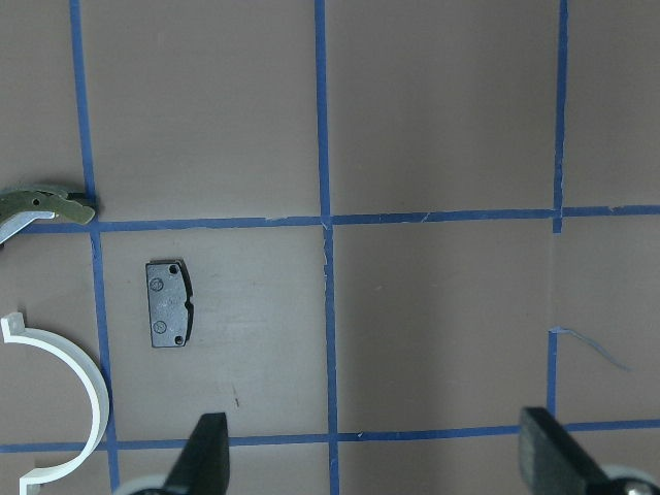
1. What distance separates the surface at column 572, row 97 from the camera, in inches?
Roughly 19.2 in from the viewpoint.
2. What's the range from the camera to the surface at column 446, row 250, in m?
0.503 m.
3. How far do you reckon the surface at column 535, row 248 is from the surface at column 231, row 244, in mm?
About 321 mm apart.
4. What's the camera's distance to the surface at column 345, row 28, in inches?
18.6 in or so.
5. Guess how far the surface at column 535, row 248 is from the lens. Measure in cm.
The depth is 50.6 cm.
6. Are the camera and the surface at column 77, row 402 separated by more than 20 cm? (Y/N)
Y.
